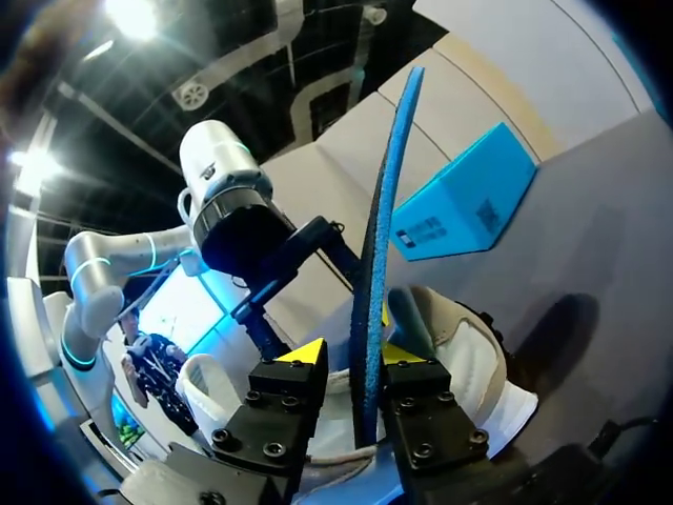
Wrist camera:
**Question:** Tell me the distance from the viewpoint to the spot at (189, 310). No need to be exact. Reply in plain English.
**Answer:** 1.6m, roughly.

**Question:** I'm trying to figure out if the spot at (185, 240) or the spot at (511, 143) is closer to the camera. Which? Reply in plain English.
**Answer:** It looks like the spot at (511, 143) is nearer.

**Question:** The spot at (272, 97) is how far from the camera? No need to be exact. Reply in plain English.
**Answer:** It's about 3.5m away.

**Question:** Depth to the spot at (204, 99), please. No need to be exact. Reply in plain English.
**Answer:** The spot at (204, 99) sits about 2.5m away.

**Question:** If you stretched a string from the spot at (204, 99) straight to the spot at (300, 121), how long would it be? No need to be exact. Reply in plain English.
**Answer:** About 2.4m, straight-line.

